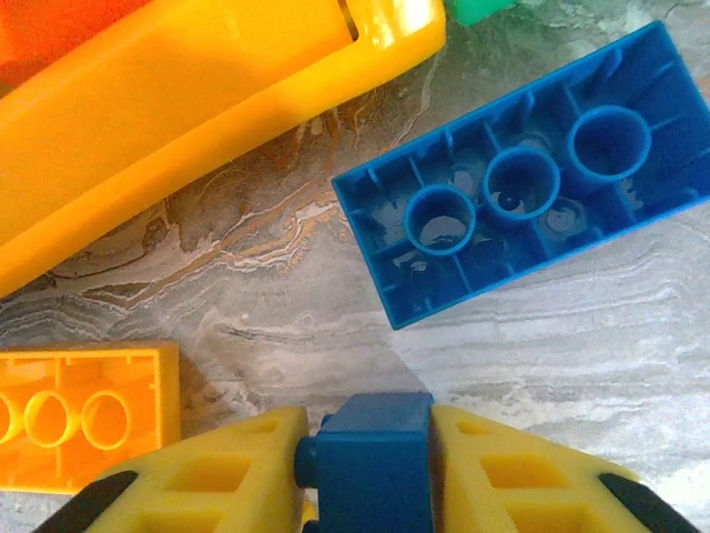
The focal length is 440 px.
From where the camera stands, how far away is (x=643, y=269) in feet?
0.307

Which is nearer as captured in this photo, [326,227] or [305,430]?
[305,430]

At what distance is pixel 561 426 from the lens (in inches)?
3.76

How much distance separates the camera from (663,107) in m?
0.076

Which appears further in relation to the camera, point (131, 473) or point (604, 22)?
point (604, 22)

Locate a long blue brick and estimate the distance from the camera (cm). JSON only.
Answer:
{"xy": [527, 182], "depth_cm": 8.7}

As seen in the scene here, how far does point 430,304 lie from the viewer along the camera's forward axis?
0.268 ft

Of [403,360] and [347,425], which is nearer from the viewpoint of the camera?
[347,425]

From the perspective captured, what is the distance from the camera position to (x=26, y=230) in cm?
8.5

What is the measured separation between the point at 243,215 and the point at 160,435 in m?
0.055

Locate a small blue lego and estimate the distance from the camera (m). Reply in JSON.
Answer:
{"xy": [372, 456], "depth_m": 0.072}

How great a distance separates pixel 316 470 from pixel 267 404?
3.9 centimetres

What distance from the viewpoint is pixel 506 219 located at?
0.262 feet

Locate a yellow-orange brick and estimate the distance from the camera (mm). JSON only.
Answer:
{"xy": [83, 413], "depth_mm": 97}

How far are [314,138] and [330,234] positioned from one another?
0.025 metres

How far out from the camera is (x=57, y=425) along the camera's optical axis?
0.101 meters

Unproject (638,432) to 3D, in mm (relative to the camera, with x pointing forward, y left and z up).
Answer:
(92, -60, -35)

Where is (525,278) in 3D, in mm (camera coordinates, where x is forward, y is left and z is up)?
(99, -37, -2)

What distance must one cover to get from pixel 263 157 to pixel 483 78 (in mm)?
58

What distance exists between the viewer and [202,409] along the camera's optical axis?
0.114 meters
